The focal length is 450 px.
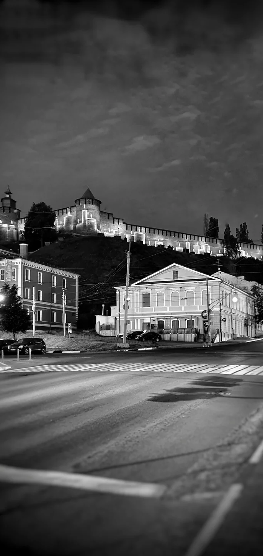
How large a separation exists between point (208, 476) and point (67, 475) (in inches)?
62.5

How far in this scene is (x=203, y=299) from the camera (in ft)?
219

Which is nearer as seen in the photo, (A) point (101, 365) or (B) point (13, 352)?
(A) point (101, 365)

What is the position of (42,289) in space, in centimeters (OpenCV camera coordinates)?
(-1360, 183, 6913)

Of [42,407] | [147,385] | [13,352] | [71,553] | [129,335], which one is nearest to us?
[71,553]

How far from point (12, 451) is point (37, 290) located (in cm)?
6321

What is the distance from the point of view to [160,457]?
578 centimetres

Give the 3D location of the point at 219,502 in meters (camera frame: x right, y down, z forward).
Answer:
(0.85, 2.16, 4.34)

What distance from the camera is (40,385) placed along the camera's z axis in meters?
13.4

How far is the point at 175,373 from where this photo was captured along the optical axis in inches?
652

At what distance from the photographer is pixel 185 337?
60294 millimetres

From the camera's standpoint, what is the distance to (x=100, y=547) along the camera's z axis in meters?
3.53

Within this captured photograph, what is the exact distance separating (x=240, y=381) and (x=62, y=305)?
5896cm

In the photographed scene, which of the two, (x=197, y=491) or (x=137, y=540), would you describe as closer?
(x=137, y=540)

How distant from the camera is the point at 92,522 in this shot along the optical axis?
3.91 metres

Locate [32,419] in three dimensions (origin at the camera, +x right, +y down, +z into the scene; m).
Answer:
(-1.78, 2.56, 8.14)

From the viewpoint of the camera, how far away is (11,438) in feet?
22.3

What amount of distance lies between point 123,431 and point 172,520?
3278mm

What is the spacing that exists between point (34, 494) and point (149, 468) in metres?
1.43

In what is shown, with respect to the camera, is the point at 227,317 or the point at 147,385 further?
the point at 227,317

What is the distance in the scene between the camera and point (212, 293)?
66.4 m

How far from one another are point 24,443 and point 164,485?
2538mm

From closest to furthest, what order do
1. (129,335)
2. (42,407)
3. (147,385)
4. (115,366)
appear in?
1. (42,407)
2. (147,385)
3. (115,366)
4. (129,335)
